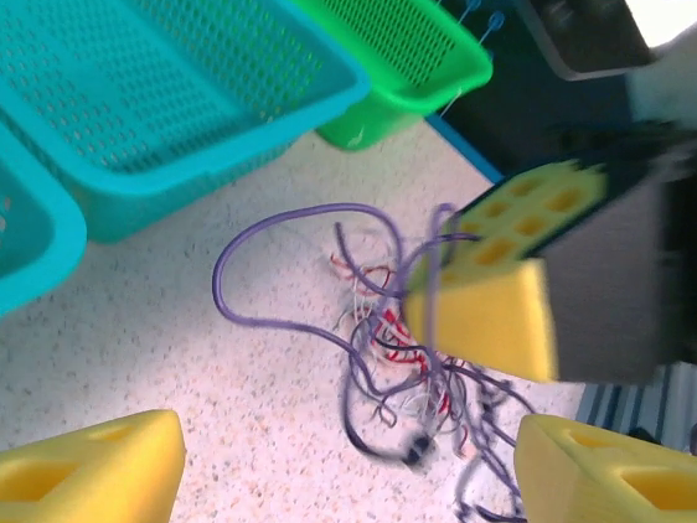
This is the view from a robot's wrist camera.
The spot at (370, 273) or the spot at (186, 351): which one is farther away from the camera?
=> The spot at (370, 273).
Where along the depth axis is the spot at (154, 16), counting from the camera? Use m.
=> 0.454 metres.
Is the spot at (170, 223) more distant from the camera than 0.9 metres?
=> No.
